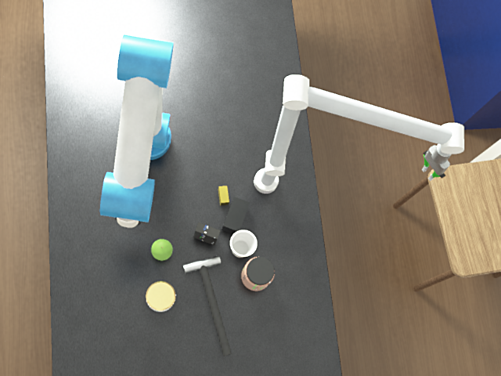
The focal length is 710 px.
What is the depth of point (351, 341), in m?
3.006
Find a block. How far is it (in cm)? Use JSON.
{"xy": [223, 195], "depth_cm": 217.4}
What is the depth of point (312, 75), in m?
3.346
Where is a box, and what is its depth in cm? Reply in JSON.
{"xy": [207, 233], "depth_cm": 207.5}
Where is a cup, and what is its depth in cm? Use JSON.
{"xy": [243, 244], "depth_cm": 216.7}
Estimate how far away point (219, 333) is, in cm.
206.1
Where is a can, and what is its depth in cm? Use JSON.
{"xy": [160, 296], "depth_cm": 205.7}
